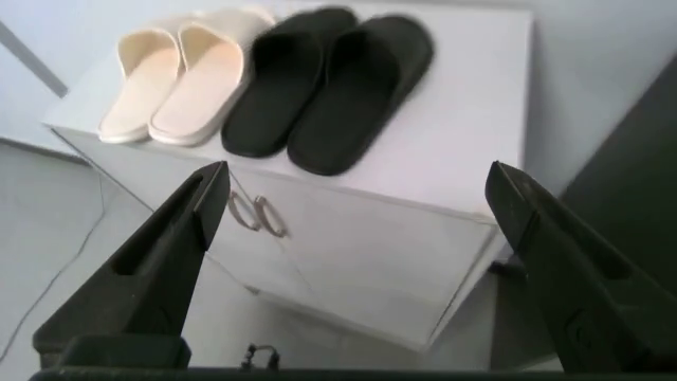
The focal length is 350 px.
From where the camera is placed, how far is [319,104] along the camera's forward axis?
1.151 feet

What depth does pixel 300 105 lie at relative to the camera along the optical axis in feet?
1.190

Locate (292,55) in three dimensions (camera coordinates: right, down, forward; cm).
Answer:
(-5.1, -15.3, 39.3)

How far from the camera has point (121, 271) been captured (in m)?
0.078

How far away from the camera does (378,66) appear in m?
0.355

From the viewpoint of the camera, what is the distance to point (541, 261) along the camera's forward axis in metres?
0.094

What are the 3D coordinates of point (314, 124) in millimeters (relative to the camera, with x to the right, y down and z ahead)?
(-22, -65, 342)

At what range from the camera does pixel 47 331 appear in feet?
0.204

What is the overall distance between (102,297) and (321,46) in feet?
1.111

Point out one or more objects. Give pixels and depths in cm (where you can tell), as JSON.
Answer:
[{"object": "handles", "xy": [262, 214]}, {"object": "black slippers", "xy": [328, 79], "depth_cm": 35.9}]

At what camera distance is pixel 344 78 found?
1.173ft

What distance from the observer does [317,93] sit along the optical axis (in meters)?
0.368
